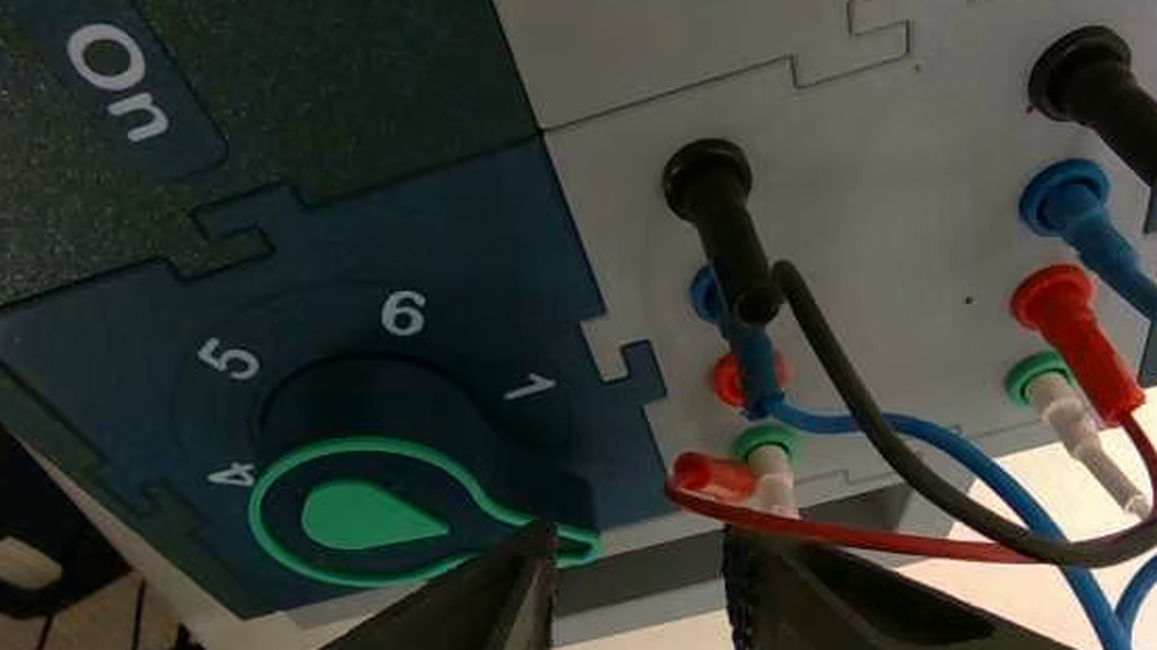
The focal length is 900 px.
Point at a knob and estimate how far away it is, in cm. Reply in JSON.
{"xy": [378, 510], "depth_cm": 16.0}
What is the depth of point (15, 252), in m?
0.14
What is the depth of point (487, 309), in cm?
15.8
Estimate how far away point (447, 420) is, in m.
0.16
